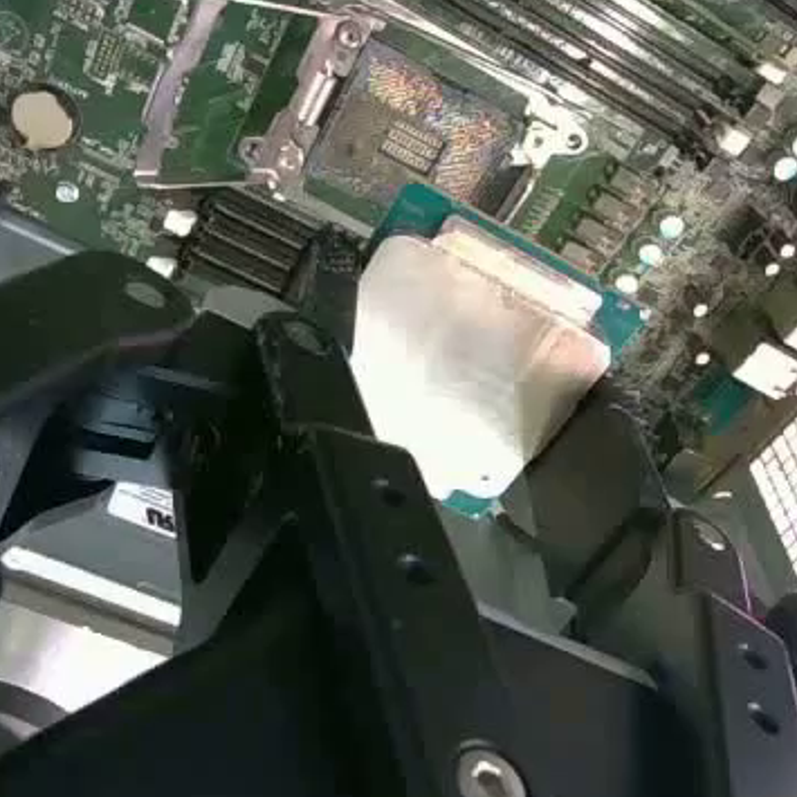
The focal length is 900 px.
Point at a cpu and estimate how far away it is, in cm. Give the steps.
Location: (463, 367)
Edges: (357, 289), (565, 419)
Size in pixels = √((565 - 357)² + (419 - 289)²) = 245 px
True size ≈ 4.1 cm
Distance from the camera = focal length · true size / size in pixels = 900 · 4.1 / 245 = 15.1 cm
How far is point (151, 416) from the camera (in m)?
0.102
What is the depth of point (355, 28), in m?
0.276
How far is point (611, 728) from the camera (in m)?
0.082
